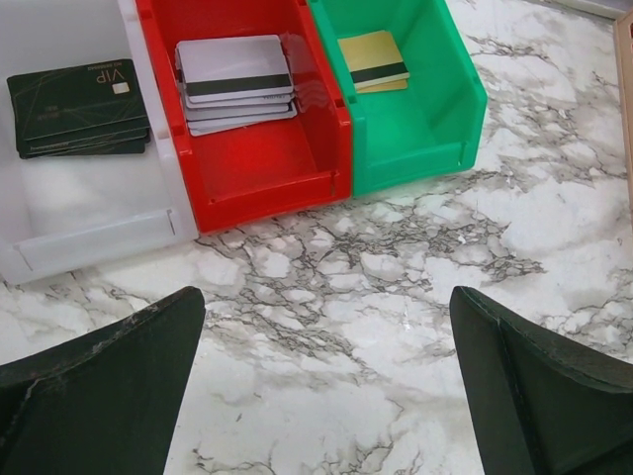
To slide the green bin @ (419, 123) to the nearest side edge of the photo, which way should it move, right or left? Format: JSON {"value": "right"}
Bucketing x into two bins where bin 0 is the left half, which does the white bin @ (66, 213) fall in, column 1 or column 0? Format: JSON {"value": "column 0"}
